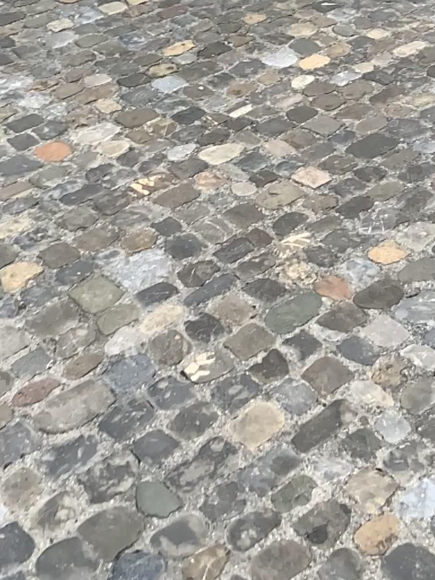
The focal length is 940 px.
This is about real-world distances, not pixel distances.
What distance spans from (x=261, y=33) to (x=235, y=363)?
1.62 m

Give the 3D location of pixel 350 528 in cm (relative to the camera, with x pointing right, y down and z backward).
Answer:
(23, 41, -172)

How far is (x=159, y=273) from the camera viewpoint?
7.31 feet

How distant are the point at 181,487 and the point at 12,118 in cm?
142

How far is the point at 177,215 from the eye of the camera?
7.87ft

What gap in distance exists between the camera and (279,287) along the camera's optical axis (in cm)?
220

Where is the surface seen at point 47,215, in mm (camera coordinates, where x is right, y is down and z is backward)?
(-433, -187, -2388)

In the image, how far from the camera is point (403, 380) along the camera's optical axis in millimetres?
1989

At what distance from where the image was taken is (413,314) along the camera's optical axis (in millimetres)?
2142

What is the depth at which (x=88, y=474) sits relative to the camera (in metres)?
1.79

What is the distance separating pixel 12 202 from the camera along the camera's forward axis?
2430mm

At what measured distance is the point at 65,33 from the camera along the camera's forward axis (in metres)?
3.22

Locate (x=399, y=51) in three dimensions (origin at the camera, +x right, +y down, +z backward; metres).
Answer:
(0.62, -0.81, -3.16)

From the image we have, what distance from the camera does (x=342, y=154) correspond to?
8.67 feet
